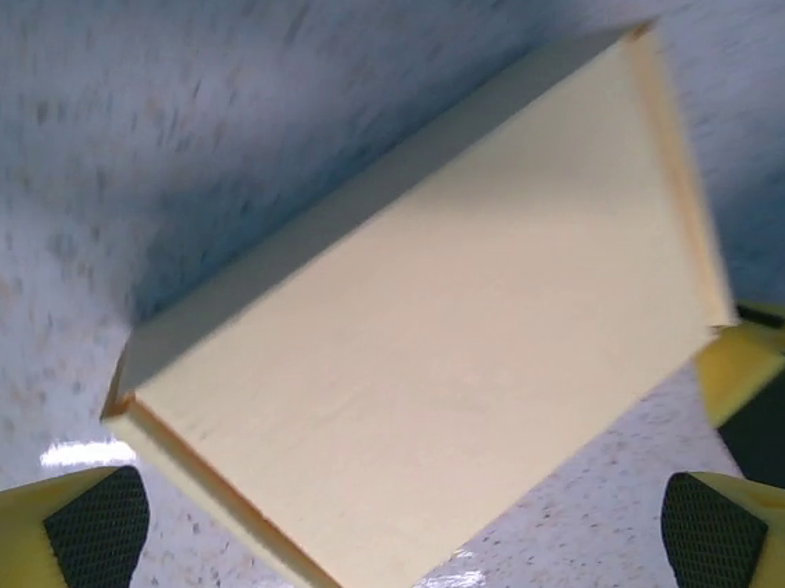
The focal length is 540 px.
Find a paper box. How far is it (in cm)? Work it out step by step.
Pixel: (363, 390)
Edges: (207, 510), (691, 169)
Size in the image = √((691 − 207)² + (510 − 169)²) = 592 px
Actual size ≈ 15.3 cm
Distance = focal length × actual size ÷ size in the image = 540 × 15.3 ÷ 592 = 14.0 cm
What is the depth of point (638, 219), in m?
0.147
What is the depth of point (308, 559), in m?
0.143
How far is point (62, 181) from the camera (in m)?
0.133
